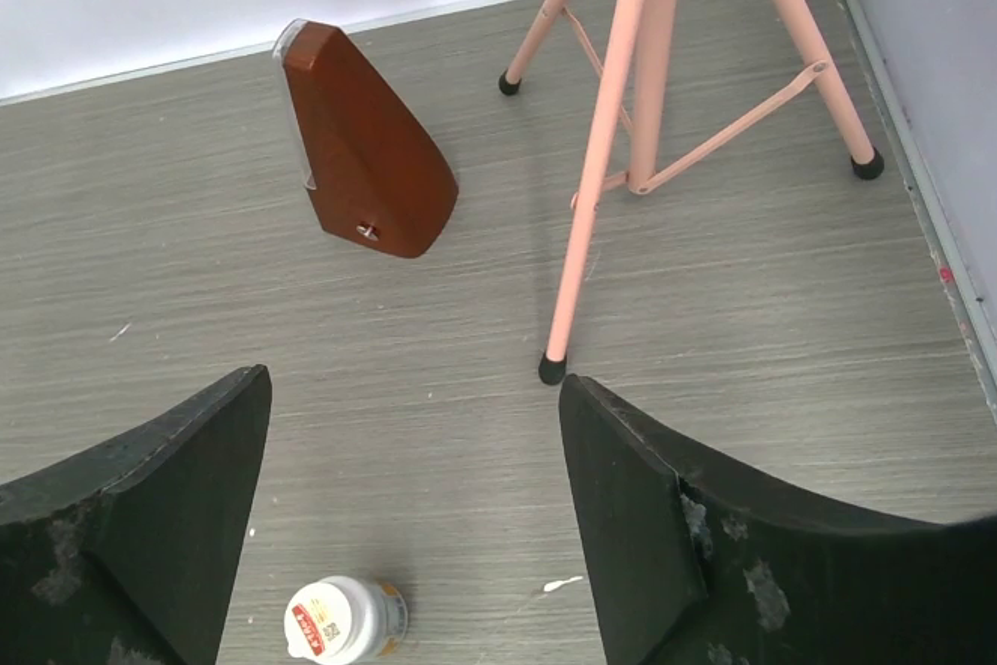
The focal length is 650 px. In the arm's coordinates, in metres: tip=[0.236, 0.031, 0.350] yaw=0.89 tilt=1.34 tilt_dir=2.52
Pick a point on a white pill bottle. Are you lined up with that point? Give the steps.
White pill bottle: pixel (345, 611)
Where the gripper would land if lowered vertically: (541, 545)
Offset right in the picture ~ -0.103 m
Offset up in the picture ~ -0.043 m
Picture right, in the arm's axes = (cos(yaw), sin(yaw)) = (cos(0.89), sin(0.89)) = (0.629, 0.777)
Picture up, in the arm's axes = (-sin(yaw), cos(yaw)) = (-0.777, 0.629)
Move = offset right * picture right + offset up * picture up = -0.103 * (0.629, 0.777) + (-0.043) * (-0.777, 0.629) = (-0.031, -0.107) m
Target = tip + move = (0.236, 0.031) + (-0.031, -0.107) = (0.205, -0.076) m
Distance to move = sqrt((-0.031)**2 + (-0.107)**2) = 0.111 m
Lined up (within 0.02 m)? 0.111 >= 0.02, so no
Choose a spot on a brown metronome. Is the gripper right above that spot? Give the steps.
Brown metronome: pixel (379, 182)
Where the gripper would land if lowered vertically: (541, 545)
Offset right in the picture ~ -0.092 m
Offset up in the picture ~ 0.251 m
Picture right, in the arm's axes = (cos(yaw), sin(yaw)) = (cos(0.89), sin(0.89)) = (0.629, 0.777)
Picture up, in the arm's axes = (-sin(yaw), cos(yaw)) = (-0.777, 0.629)
Move = offset right * picture right + offset up * picture up = -0.092 * (0.629, 0.777) + 0.251 * (-0.777, 0.629) = (-0.253, 0.086) m
Target = tip + move = (0.236, 0.031) + (-0.253, 0.086) = (-0.017, 0.117) m
Distance to move = sqrt((-0.253)**2 + 0.086**2) = 0.267 m
Lined up (within 0.02 m)? 0.267 >= 0.02, so no
